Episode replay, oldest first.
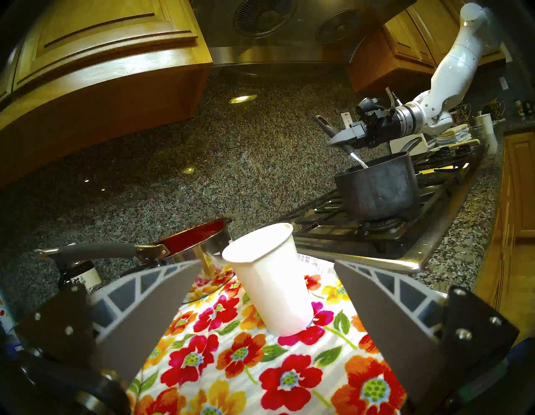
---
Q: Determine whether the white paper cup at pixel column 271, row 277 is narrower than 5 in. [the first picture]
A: Yes.
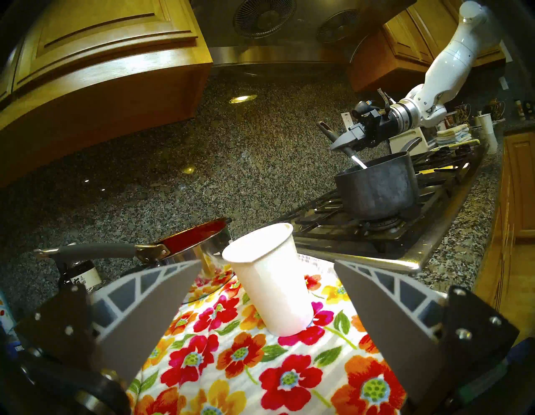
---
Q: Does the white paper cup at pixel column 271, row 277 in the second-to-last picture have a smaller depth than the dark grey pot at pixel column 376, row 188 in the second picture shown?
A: Yes.
